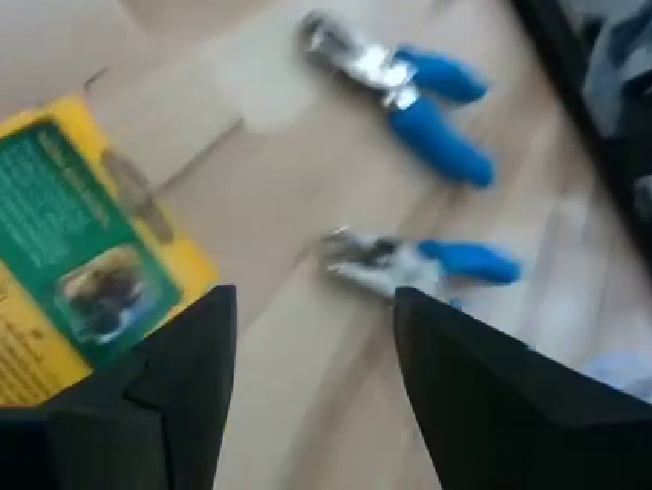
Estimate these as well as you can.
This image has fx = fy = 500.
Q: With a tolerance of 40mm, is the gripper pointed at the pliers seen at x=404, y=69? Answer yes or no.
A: No.
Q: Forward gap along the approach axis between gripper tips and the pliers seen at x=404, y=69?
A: 16.0cm.
